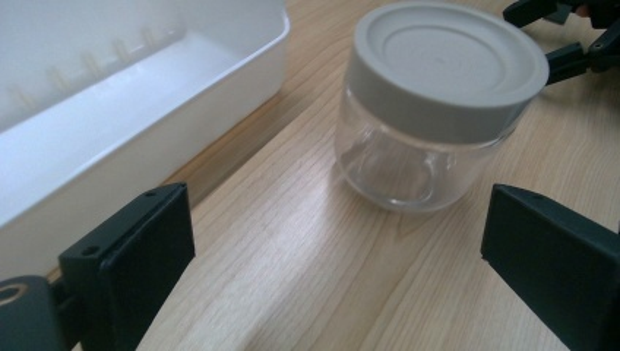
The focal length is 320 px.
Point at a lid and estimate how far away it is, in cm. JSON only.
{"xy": [448, 72], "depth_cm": 13.1}
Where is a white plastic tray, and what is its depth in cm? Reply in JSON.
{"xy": [158, 69], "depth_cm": 25.2}
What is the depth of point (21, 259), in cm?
12.4
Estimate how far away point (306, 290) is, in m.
0.156
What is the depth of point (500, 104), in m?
0.109
